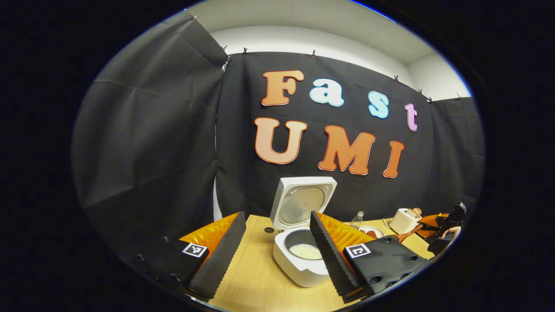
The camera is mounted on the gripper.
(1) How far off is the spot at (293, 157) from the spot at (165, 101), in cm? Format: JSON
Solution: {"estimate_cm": 80.2}
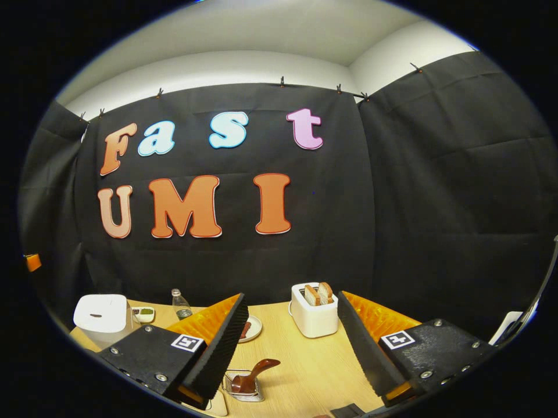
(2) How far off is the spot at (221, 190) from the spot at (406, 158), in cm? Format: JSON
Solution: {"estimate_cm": 89.2}
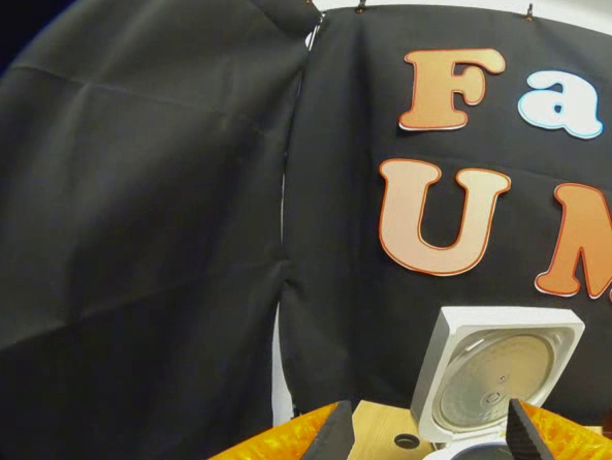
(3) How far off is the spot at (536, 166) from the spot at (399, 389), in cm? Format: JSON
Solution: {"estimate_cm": 80.8}
